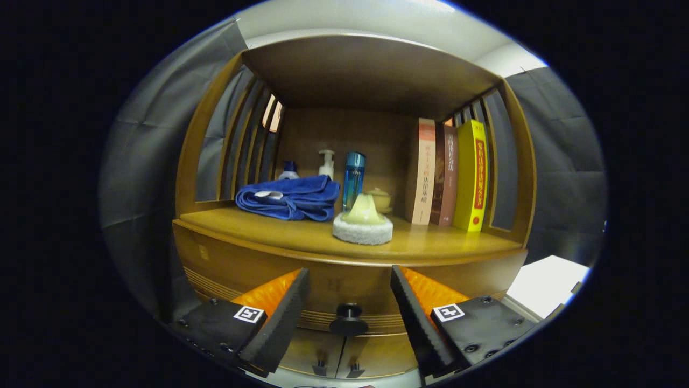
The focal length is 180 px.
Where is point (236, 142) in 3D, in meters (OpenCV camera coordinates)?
(-0.265, -0.157, 0.330)

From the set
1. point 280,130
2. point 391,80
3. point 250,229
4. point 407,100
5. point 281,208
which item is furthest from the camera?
point 280,130

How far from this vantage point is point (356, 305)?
0.170 m

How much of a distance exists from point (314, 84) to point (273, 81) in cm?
12.2

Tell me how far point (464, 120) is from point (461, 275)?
0.469 meters

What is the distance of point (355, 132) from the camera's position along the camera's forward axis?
543mm

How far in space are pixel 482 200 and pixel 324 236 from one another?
33.4 centimetres

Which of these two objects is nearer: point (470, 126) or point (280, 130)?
point (470, 126)

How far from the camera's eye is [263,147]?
44.7 centimetres

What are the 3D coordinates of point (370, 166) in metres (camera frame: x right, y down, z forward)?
(0.065, -0.128, 0.552)

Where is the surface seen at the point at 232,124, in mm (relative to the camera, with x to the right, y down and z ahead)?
(-257, -194, 289)

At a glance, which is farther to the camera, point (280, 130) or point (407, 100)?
point (280, 130)

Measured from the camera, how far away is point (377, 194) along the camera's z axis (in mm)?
467

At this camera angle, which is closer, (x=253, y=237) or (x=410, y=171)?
(x=253, y=237)

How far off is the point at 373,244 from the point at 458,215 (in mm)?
269

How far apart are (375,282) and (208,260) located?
0.227m

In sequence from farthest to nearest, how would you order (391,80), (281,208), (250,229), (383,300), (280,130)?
(280,130) > (391,80) > (281,208) > (250,229) > (383,300)

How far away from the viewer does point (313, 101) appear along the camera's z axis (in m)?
0.495

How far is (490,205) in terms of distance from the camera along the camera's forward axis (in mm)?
289

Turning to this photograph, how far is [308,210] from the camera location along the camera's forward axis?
0.312 meters

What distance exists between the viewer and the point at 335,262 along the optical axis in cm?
17.2

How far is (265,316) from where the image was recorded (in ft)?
0.211

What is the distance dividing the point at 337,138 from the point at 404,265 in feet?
1.632
